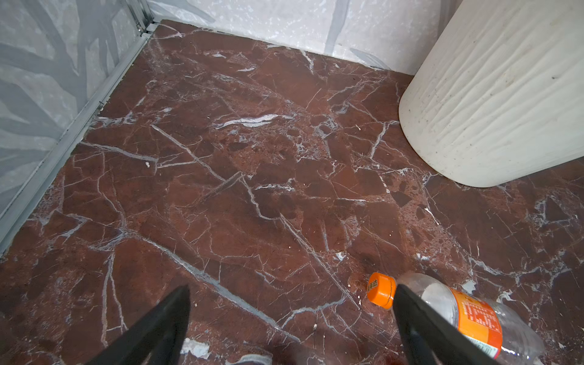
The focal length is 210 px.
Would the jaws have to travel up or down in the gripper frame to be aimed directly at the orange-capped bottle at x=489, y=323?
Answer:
down
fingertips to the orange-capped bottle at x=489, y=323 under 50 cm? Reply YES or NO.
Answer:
YES
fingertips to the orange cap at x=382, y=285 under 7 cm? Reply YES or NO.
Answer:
NO
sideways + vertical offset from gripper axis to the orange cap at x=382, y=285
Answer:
9.7 cm to the right, 9.9 cm down
